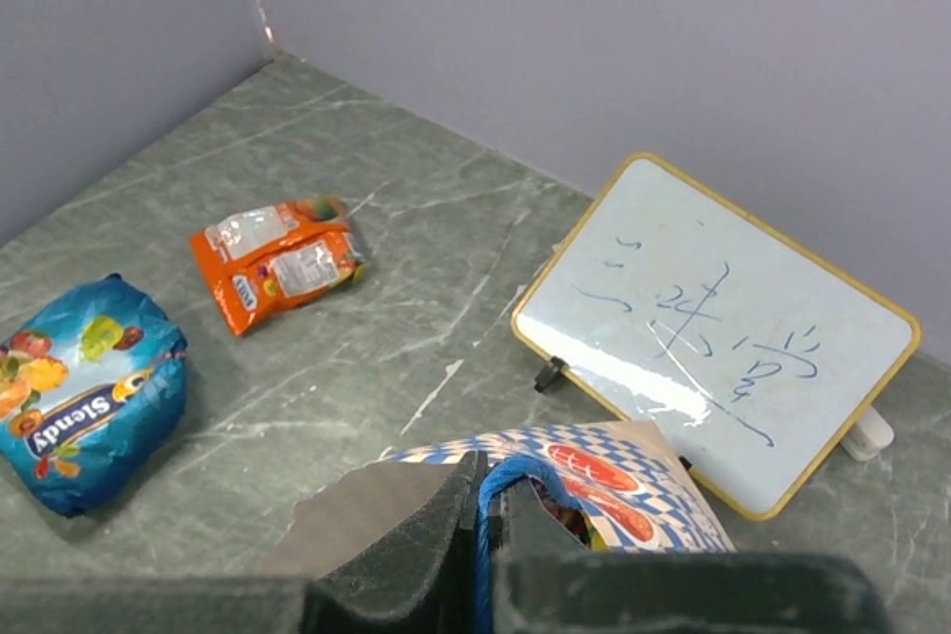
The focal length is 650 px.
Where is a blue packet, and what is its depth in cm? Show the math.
Position in the image: (85, 385)
Opposite edges: (28, 321), (146, 457)
Apparent size = √((146 − 28)² + (457 − 321)²) = 180 px
Actual size ≈ 16.4 cm
Depth = focal length × actual size / apparent size = 650 × 16.4 / 180 = 59.2 cm
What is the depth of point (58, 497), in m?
0.52
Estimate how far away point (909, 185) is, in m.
0.55
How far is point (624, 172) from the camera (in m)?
0.60
